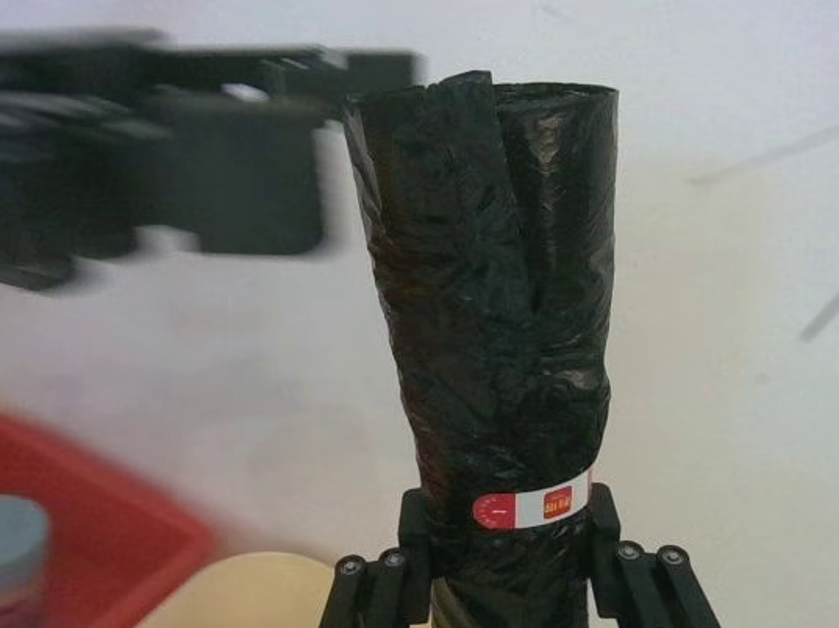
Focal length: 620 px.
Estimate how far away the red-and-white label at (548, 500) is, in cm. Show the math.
True size ≈ 2.8 cm
Opposite edges: (475, 519), (589, 491)
Apparent size = √((589 - 475)² + (519 - 491)²) = 117 px
Distance from the camera = focal length × true size / apparent size = 620 × 2.8 / 117 = 14.8 cm
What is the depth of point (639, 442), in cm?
30.0
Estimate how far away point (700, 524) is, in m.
0.305
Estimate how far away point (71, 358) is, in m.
0.378
